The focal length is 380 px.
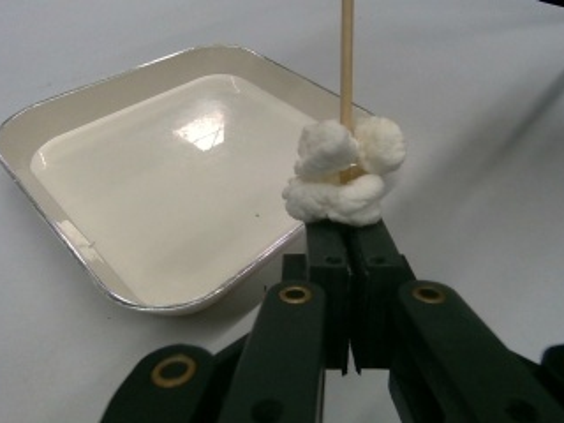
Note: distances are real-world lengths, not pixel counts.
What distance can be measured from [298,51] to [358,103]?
77 mm

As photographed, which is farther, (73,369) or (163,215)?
(163,215)

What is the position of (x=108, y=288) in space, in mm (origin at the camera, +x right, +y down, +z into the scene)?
(-57, 25, 128)

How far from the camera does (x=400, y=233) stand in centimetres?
17.1

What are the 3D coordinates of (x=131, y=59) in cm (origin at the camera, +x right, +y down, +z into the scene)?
(-10.6, -10.7, 27.2)

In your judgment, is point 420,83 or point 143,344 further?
point 420,83

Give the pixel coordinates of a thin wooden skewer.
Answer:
(348, 60)

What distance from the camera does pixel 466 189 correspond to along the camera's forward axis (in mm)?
191

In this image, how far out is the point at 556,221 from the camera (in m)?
0.18

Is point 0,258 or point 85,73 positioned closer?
point 0,258

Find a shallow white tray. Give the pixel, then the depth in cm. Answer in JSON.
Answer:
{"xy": [163, 185], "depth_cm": 18.5}

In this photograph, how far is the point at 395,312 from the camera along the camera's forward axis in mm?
68

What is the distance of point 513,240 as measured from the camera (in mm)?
169

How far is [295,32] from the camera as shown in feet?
1.02

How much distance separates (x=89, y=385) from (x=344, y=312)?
9.7 centimetres

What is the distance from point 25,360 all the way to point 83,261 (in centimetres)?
3.7

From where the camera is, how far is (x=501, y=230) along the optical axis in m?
0.17

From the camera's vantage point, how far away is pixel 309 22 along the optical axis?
32.7 centimetres
